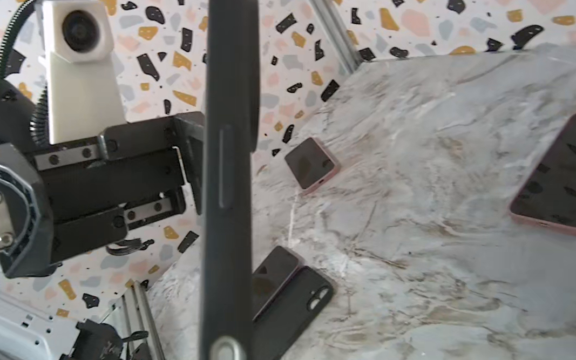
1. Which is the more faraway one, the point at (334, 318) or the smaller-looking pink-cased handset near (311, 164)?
The smaller-looking pink-cased handset near (311, 164)
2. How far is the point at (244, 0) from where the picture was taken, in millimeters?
84 mm
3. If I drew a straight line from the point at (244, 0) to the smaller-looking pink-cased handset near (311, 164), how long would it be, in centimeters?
62.5 cm
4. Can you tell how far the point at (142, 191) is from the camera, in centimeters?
23.7 cm
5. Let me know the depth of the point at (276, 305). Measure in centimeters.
51.3 cm
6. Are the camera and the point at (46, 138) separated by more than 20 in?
No
